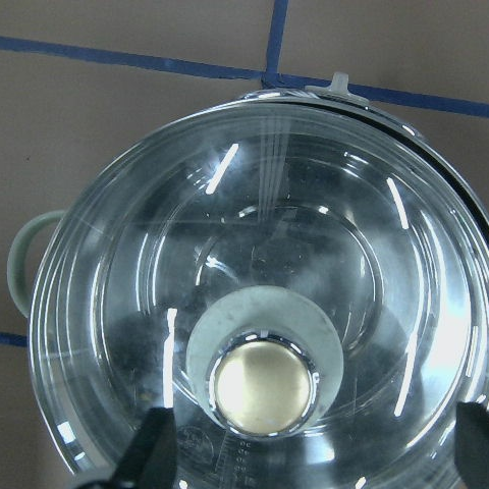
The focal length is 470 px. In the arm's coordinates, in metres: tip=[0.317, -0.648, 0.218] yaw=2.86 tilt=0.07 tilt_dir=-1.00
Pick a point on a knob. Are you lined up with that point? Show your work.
Knob: at (264, 382)
Going straight down, the gripper lands at: (311, 389)
Offset right in the image ≈ -0.018 m
Offset up in the image ≈ 0.003 m
Image right, in the arm's axes = (cos(yaw), sin(yaw)) = (cos(2.86), sin(2.86)) = (-0.961, 0.278)
Image up, in the arm's axes = (-sin(yaw), cos(yaw)) = (-0.278, -0.961)
Move = offset right × image right + offset up × image up = -0.018 × (-0.961, 0.278) + 0.003 × (-0.278, -0.961) = (0.016, -0.008) m
Goal = tip + move = (0.317, -0.648) + (0.016, -0.008) = (0.333, -0.656) m
Distance to move = √(0.016² + (-0.008)²) = 0.018 m
Lined up (within 0.02 m)? 0.018 < 0.02, so yes
